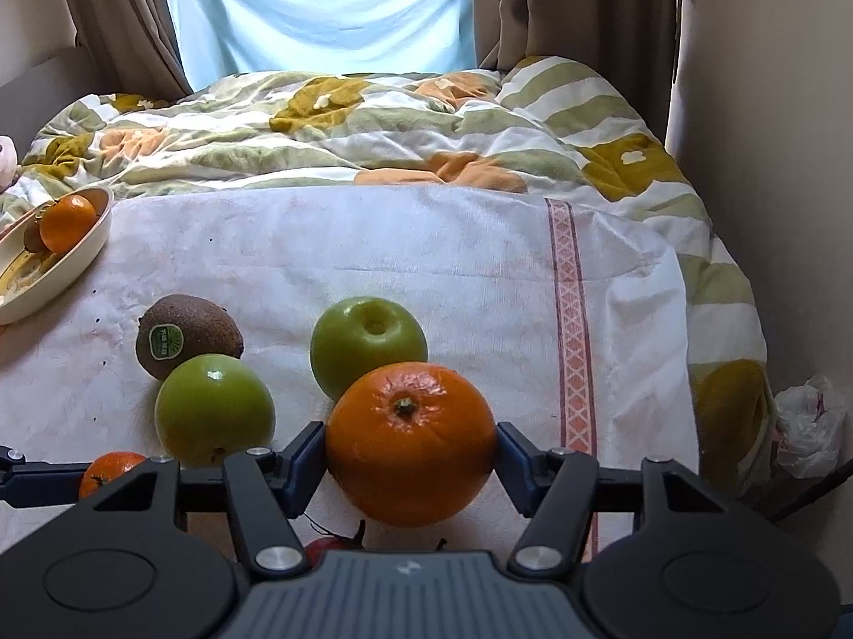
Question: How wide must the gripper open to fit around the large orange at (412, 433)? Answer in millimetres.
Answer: 49 mm

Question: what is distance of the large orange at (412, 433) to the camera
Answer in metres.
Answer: 0.118 m

